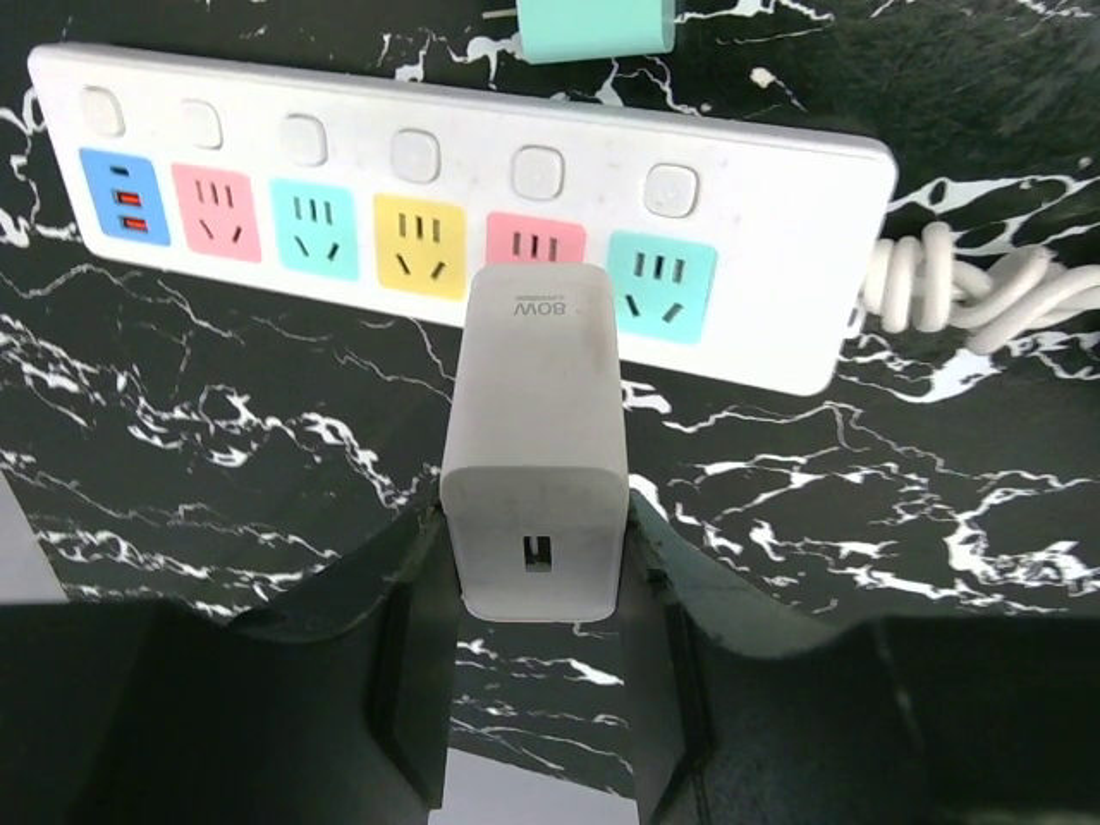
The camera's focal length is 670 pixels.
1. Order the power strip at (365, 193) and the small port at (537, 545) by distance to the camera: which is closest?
I'd say the small port.
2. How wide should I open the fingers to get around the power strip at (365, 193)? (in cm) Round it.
Something like 8 cm.
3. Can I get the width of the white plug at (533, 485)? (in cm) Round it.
I'd estimate 3 cm.
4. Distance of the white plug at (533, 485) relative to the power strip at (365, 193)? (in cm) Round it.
Roughly 16 cm.
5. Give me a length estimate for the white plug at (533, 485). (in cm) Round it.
Around 7 cm, longest side.
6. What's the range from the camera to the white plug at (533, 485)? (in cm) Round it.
The depth is 11 cm.
